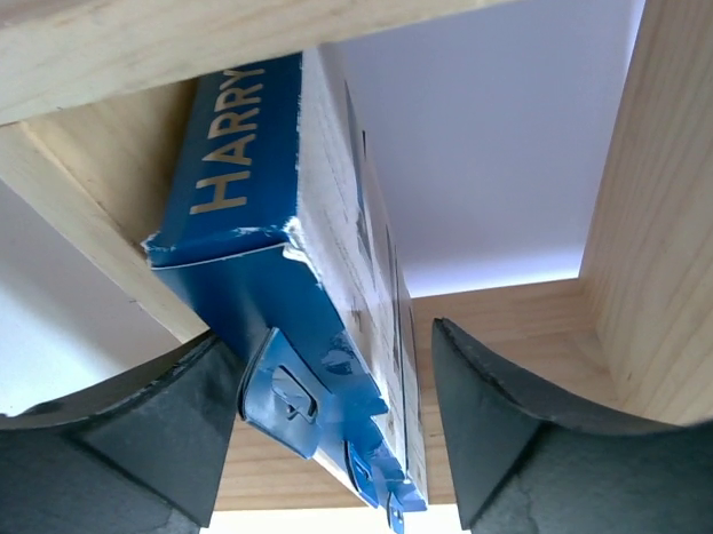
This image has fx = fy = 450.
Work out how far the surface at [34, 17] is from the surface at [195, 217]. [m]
0.040 m.
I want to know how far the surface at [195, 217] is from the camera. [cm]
9.1 cm.
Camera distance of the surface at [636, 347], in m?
0.320 m.
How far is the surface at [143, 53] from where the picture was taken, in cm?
6.9 cm.
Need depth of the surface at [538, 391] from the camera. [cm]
8.5 cm.
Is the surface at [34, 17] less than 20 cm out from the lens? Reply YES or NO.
YES.
